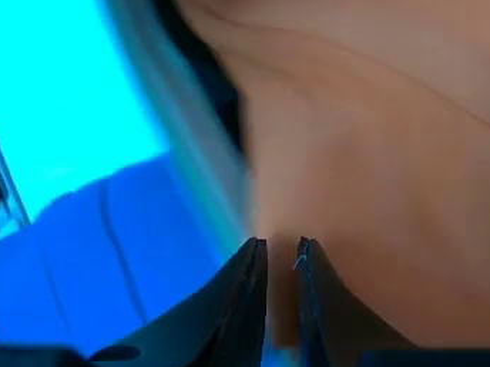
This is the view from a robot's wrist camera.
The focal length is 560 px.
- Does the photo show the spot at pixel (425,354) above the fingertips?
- No.
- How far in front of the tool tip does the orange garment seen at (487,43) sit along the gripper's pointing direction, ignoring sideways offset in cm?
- 4.8 centimeters.
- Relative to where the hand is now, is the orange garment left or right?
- Right.
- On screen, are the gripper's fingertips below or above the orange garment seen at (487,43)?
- Below.
